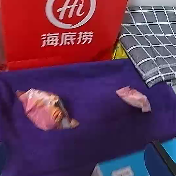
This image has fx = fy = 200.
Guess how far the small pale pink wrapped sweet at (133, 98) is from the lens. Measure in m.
About 0.367 m
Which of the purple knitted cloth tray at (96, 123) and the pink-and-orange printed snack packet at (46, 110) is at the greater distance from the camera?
The purple knitted cloth tray
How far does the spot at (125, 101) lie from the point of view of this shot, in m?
About 0.381 m
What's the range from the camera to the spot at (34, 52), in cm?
About 35.0 cm
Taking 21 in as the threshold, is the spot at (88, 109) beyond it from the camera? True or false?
False
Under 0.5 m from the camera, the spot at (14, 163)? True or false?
True
